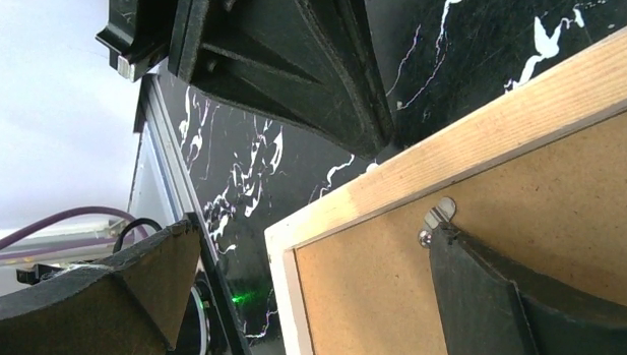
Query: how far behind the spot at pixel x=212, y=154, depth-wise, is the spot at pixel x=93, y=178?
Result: 253 mm
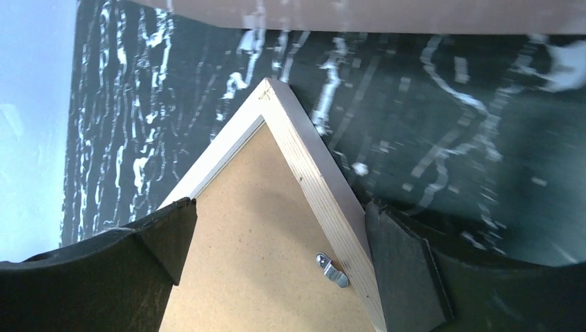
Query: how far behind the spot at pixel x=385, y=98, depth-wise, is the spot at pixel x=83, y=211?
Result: 290 mm
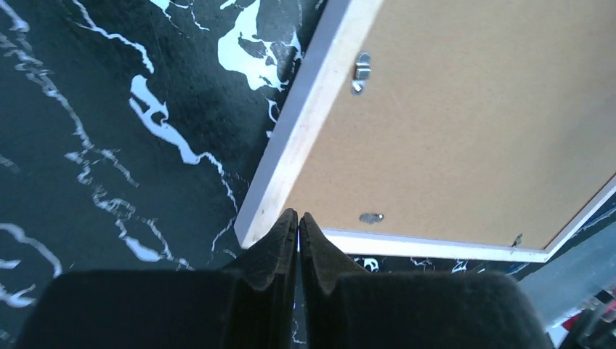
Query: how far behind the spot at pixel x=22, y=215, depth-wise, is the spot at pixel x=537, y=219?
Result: 203 mm
